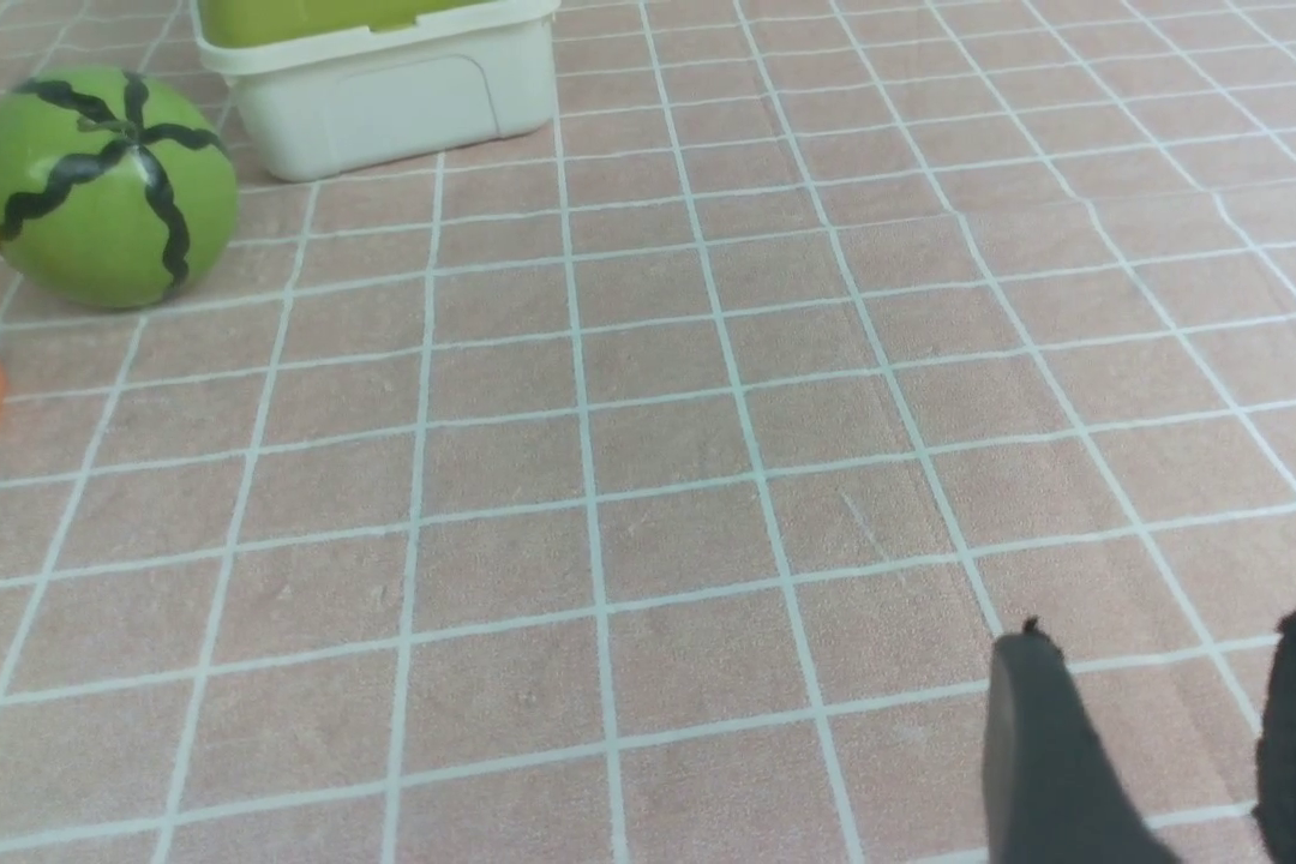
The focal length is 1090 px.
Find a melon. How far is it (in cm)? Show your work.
Location: (101, 186)
Edges: (94, 66), (94, 307)
Span in pixels = 307 - 66 = 241 px
Real span: about 7.6 cm
Depth = focal length * real span / span in pixels = 1090 * 7.6 / 241 = 34.4 cm
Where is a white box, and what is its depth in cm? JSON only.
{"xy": [384, 95], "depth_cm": 42.8}
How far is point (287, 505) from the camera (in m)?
0.308
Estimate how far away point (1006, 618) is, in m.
0.259
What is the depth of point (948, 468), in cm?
29.9
